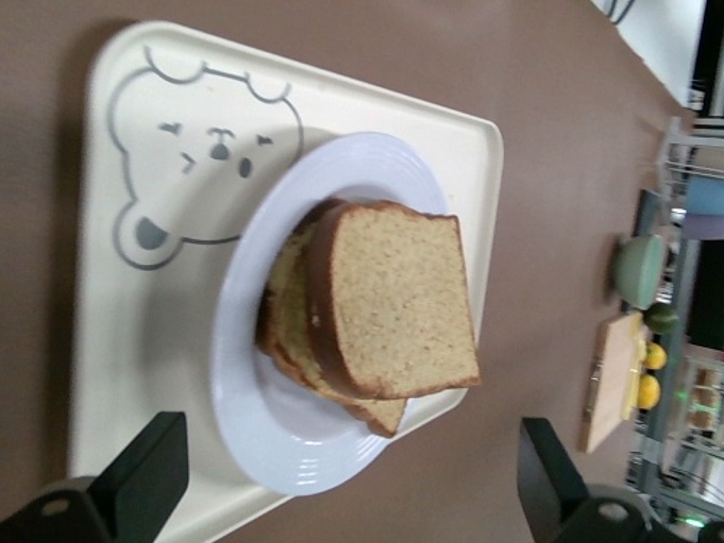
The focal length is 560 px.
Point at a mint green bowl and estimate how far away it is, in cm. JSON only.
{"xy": [640, 258], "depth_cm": 92.6}
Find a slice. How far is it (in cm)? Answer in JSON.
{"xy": [393, 335], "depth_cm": 30.6}
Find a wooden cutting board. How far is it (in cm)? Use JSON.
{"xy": [614, 369], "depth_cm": 103.9}
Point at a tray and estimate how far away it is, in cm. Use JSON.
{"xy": [164, 80], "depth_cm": 25.4}
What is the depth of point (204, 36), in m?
0.26
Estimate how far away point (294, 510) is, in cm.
38.2
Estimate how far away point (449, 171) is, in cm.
47.0
